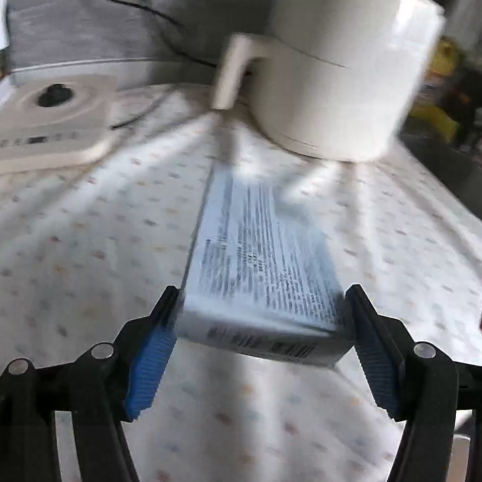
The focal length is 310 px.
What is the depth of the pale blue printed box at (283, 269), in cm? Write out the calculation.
True span ≈ 5.8 cm
Edge pixels: (191, 247), (339, 283)
Span in pixels = √((339 − 191)² + (283 − 247)²) = 152 px
Depth = focal length × true span ÷ span in pixels = 310 × 5.8 ÷ 152 = 11.8 cm
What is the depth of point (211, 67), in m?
0.48
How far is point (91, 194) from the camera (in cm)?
26.5
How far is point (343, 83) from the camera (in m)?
0.33
